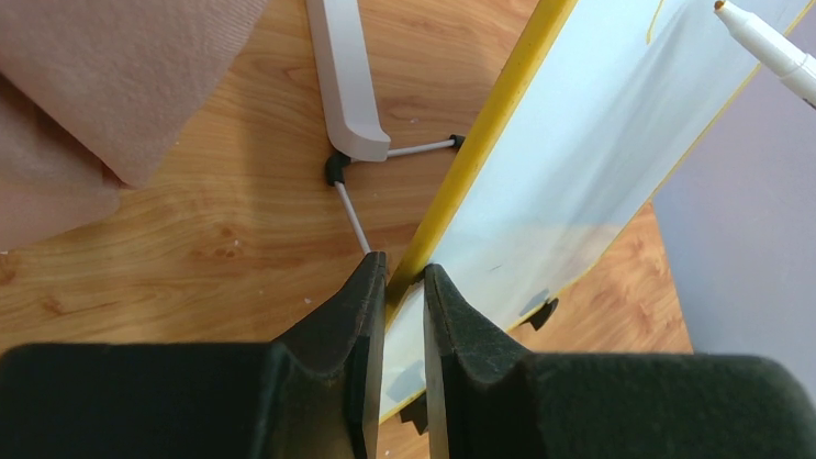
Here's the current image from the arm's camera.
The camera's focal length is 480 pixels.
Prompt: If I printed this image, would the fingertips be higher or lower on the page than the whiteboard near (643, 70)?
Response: lower

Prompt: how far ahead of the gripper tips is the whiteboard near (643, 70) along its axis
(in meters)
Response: 0.061

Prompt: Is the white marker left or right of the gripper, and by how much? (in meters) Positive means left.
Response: -0.122

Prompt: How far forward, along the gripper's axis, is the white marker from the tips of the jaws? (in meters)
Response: 0.042

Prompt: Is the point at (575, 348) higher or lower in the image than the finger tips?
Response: lower

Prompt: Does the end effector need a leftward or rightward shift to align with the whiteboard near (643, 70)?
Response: right

